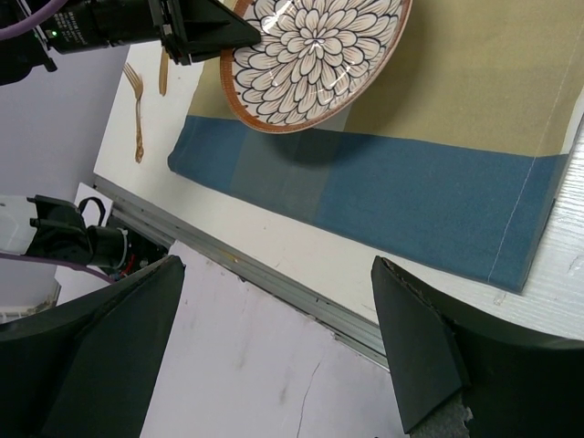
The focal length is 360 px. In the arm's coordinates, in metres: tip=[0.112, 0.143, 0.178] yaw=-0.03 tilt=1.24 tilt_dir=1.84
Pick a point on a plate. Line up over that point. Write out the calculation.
Plate: at (323, 49)
Going straight down, the gripper lands at: (426, 286)
Gap right in the image ≈ -0.064 m
Gap up in the image ≈ 0.220 m
Image right, in the arm's axes = (cos(yaw), sin(yaw)) = (cos(-0.03), sin(-0.03)) = (1.000, -0.030)
Image up, in the arm's axes = (-sin(yaw), cos(yaw)) = (0.030, 1.000)
Move = gap right × image right + gap up × image up = -0.064 × (1.000, -0.030) + 0.220 × (0.030, 1.000) = (-0.057, 0.222) m
New position = tip + move = (0.112, 0.143) + (-0.057, 0.222) = (0.055, 0.365) m
Length of the move = √((-0.057)² + 0.222²) = 0.229 m
Lined up before moving (within 0.02 m)? 0.229 ≥ 0.02, so no
